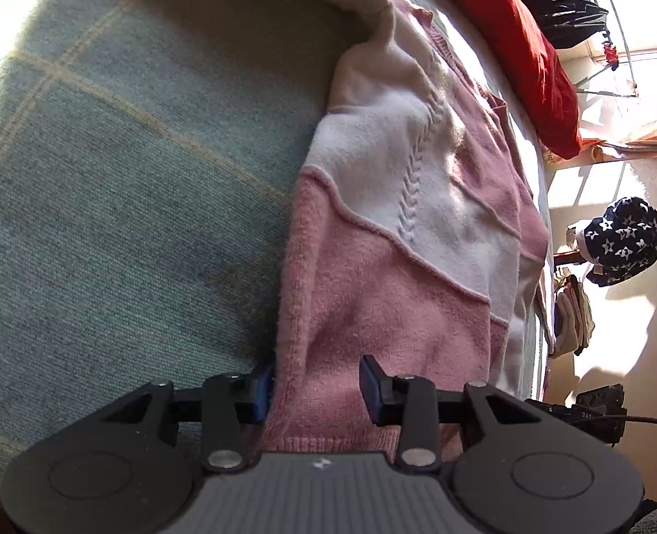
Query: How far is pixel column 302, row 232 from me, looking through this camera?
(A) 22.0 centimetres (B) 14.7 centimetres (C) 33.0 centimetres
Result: B
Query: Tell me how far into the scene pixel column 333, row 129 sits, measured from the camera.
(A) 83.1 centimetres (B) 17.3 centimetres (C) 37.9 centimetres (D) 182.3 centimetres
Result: B
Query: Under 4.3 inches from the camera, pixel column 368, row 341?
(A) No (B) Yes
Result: A
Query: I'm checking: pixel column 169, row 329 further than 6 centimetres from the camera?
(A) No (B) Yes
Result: B
